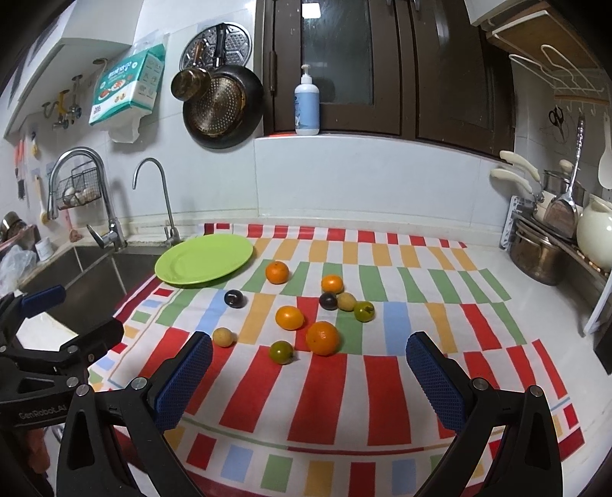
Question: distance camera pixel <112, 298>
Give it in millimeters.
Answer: That's 372 millimeters.

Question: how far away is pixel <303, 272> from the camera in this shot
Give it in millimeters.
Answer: It's about 440 millimeters away.

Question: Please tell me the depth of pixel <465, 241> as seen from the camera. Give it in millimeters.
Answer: I'd estimate 551 millimeters.

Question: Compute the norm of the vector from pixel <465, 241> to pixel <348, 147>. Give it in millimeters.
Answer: Close to 406 millimeters.

